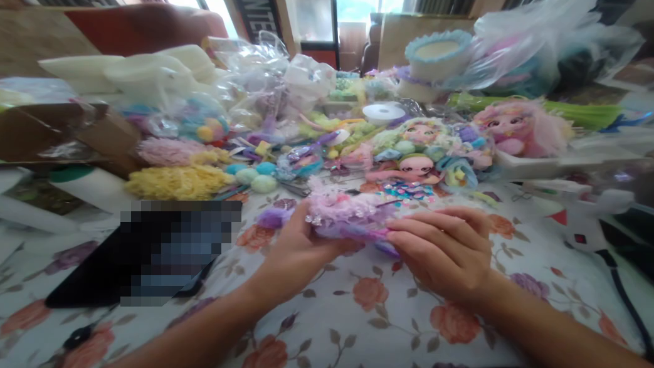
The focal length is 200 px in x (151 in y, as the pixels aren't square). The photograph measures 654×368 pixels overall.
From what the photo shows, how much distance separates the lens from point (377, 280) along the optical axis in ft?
0.713

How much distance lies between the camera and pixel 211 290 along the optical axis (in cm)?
23.6

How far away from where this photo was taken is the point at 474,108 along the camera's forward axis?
0.386 meters

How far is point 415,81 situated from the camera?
1.477ft

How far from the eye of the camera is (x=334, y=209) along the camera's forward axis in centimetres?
17.1

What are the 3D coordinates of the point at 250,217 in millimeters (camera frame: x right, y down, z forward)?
(-112, 66, 314)

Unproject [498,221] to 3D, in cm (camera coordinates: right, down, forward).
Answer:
(26.6, 7.7, 26.4)

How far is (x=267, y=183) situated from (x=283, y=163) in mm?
53

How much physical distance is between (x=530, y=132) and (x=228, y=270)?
1.676 ft

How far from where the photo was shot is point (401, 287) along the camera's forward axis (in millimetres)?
208

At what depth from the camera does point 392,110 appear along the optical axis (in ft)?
1.376

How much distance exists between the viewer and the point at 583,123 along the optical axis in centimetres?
33.0

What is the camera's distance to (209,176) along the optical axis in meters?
0.341

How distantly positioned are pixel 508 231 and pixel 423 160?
194 millimetres

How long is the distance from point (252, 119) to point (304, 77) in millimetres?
171

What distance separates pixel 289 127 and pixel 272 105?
9.3 cm

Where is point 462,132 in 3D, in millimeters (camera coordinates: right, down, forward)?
(245, -124, 326)

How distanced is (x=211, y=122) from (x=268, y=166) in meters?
0.140
